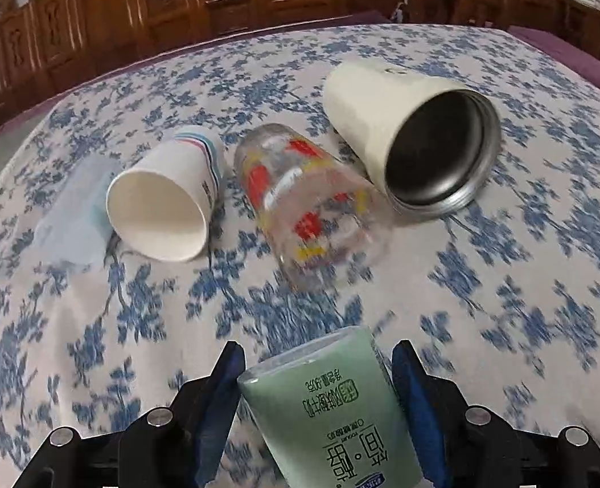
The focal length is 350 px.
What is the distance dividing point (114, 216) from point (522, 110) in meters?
0.43

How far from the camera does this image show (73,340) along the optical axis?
0.640 ft

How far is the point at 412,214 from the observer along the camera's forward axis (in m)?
0.23

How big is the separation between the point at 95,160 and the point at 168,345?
6.69 inches

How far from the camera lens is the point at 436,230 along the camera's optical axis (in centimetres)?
22.3

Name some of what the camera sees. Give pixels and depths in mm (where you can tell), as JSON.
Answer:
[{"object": "white paper cup", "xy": [161, 204], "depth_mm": 215}, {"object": "clear plastic cup", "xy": [75, 215]}, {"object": "floral tablecloth", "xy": [548, 272], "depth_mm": 187}, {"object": "green yogurt cup", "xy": [337, 437], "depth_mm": 82}, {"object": "cream steel-lined tumbler", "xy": [411, 136], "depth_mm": 229}, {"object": "printed glass", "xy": [314, 210]}]

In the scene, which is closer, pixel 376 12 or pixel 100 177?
pixel 100 177

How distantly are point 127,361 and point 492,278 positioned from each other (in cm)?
22.6

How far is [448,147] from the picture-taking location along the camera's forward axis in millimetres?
228

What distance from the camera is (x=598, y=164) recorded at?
260 millimetres

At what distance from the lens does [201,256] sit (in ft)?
0.76

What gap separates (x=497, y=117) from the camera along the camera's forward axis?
0.19 m

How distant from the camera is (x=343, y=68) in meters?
0.25

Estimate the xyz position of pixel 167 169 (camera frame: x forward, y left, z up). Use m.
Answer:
(0.197, 0.080, 0.045)

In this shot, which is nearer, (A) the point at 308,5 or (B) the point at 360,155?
(B) the point at 360,155

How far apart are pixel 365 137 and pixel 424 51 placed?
15.18 inches

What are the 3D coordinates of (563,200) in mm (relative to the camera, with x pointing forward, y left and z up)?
(229, -217, 39)

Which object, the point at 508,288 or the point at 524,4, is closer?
the point at 508,288
